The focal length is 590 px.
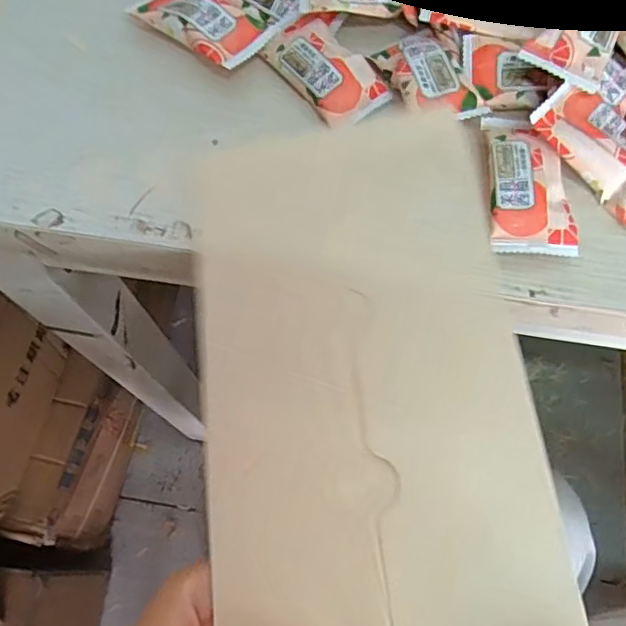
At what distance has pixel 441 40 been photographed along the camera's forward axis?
31.3cm

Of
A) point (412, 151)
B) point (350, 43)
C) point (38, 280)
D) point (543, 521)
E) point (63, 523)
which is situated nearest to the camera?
point (543, 521)

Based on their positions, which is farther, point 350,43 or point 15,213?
point 350,43

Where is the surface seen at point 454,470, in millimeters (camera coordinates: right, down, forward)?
(52, 58, 216)

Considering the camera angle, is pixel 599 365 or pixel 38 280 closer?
pixel 38 280

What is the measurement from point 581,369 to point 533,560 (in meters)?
0.888

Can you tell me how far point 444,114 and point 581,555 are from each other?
329 millimetres

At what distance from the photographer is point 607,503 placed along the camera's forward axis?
92.6 cm

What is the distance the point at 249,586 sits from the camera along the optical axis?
8.46 inches

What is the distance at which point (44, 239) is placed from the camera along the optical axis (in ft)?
0.945

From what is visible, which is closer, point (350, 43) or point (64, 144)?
point (64, 144)

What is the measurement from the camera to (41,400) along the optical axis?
689mm

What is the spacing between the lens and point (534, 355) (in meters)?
1.014

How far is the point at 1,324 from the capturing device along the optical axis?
0.581 metres

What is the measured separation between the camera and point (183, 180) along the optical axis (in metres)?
0.290

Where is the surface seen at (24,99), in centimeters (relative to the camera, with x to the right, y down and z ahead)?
(-15.2, -11.2, 31.0)

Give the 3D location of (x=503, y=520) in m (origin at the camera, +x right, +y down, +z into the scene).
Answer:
(0.067, 0.073, 0.208)

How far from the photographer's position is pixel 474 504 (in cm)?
21.2

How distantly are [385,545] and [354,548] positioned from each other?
0.037ft

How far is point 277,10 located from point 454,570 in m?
0.288

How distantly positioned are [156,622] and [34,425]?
54.0 cm

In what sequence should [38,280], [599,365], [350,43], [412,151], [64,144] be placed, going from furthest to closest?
[599,365], [38,280], [350,43], [64,144], [412,151]

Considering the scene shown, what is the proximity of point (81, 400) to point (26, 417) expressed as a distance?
70 millimetres
